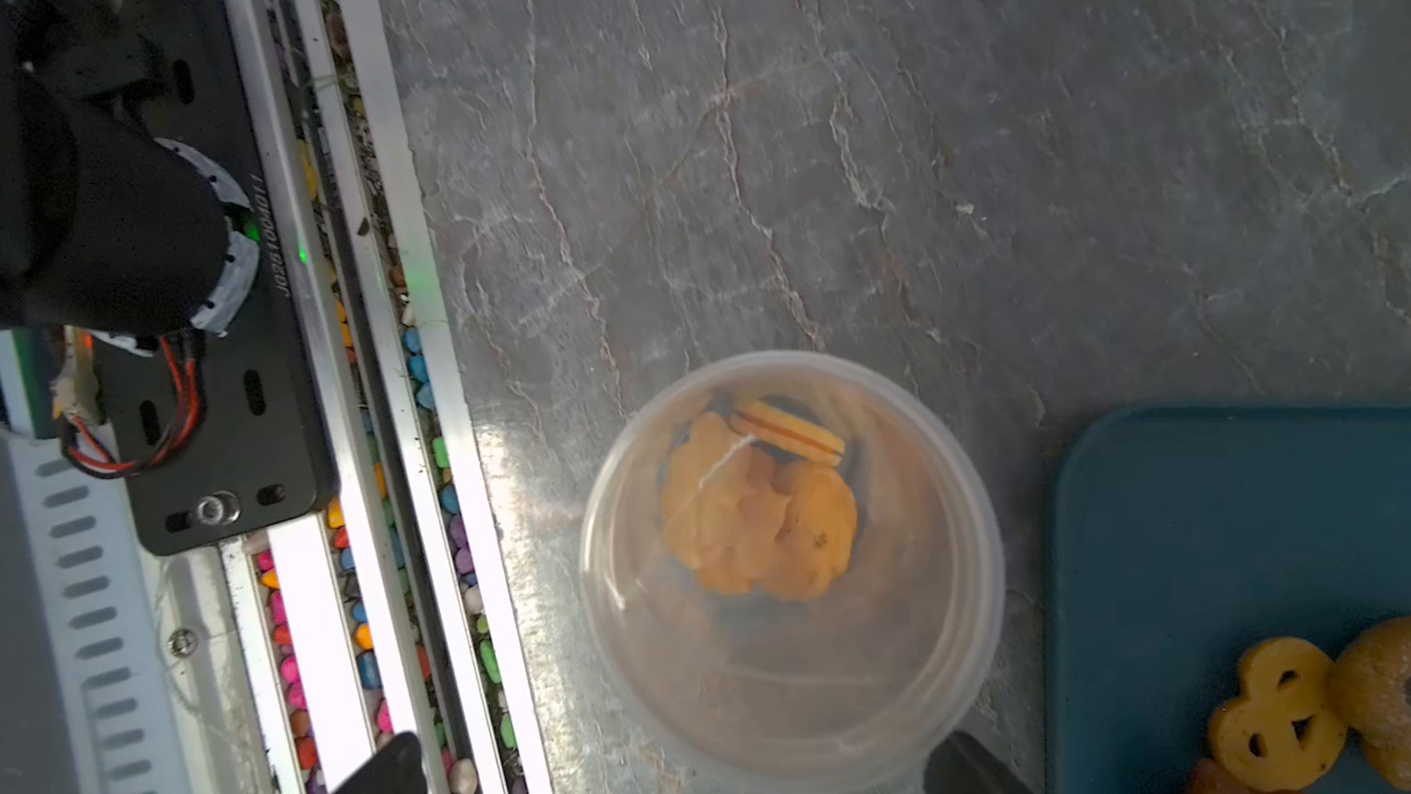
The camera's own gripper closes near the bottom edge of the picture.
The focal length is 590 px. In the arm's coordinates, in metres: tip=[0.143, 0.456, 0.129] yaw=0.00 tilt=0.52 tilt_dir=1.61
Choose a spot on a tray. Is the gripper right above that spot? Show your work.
Tray: at (1194, 517)
Spot straight below the gripper: (685, 606)
Error right in the picture ≈ 0.177 m
Error up in the picture ≈ 0.032 m
Picture right, in the arm's axes = (cos(yaw), sin(yaw)) = (cos(0.00), sin(0.00)) = (1.000, 0.000)
Picture up, in the arm's axes = (-sin(yaw), cos(yaw)) = (0.000, 1.000)
Move = error right * picture right + error up * picture up = 0.177 * (1.000, 0.000) + 0.032 * (0.000, 1.000) = (0.177, 0.032) m
Goal = tip + move = (0.143, 0.456) + (0.177, 0.032) = (0.320, 0.488) m
Distance to move = sqrt(0.177^2 + 0.032^2) = 0.180 m
Lined up (within 0.02 m)? 0.180 >= 0.02, so no
